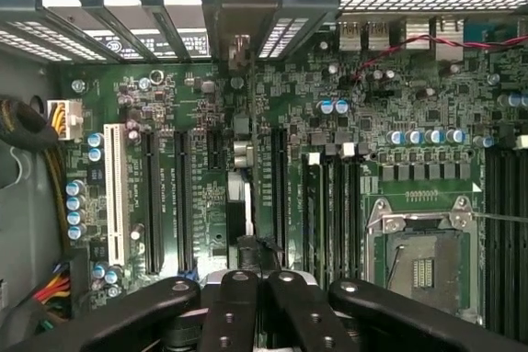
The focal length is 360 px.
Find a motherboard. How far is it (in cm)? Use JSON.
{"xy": [339, 153], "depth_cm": 22.5}
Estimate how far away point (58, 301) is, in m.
0.202
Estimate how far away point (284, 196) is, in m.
0.233
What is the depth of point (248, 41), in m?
0.177
